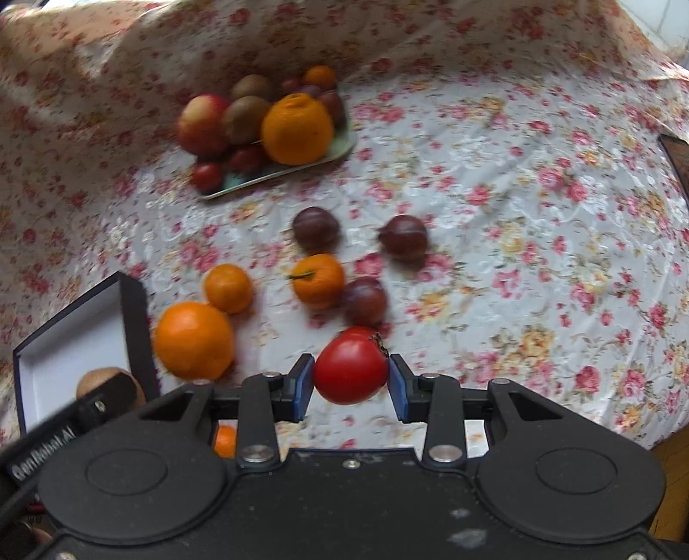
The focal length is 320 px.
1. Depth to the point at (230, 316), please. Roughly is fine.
Around 27cm.
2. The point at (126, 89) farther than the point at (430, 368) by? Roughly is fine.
Around 4cm.
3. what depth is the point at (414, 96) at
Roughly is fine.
Around 30cm.
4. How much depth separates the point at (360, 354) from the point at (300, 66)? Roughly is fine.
Around 18cm.
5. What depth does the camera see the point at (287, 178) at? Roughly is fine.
Around 29cm.
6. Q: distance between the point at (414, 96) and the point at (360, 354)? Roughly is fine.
Around 29cm.
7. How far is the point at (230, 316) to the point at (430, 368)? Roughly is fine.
Around 17cm.
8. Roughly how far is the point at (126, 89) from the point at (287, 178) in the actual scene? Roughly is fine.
Around 27cm.
